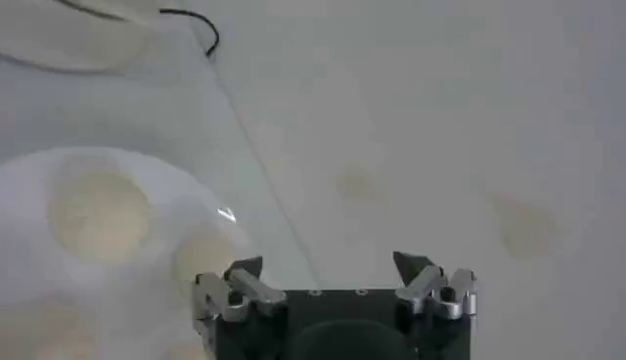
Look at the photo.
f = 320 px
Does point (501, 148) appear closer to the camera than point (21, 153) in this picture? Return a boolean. False
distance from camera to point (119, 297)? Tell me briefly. In camera coordinates, point (119, 297) has a depth of 28.3 cm.
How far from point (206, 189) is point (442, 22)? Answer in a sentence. The direct distance between point (442, 22) and point (206, 189) works out to 38.7 cm.
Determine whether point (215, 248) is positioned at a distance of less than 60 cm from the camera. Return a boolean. True
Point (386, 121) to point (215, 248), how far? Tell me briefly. Between point (386, 121) and point (215, 248), the distance is 30.3 cm.
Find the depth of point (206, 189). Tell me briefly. The picture puts point (206, 189) at a depth of 40.6 cm.
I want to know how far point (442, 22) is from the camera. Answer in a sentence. Seen from the camera, point (442, 22) lies at a depth of 43.2 cm.
